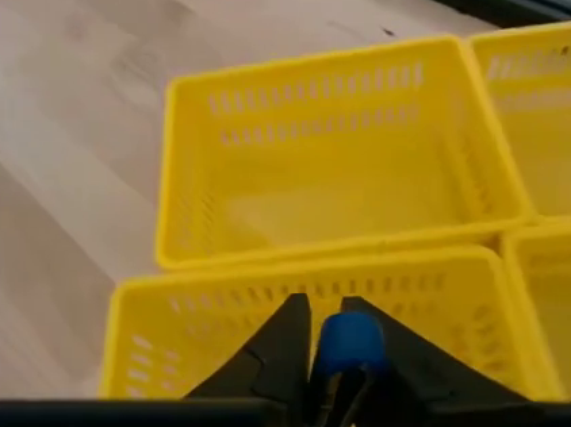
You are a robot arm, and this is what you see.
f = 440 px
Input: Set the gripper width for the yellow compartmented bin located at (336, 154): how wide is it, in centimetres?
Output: Probably around 15.5 centimetres.
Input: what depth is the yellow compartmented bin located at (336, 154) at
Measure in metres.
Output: Roughly 0.271 metres.
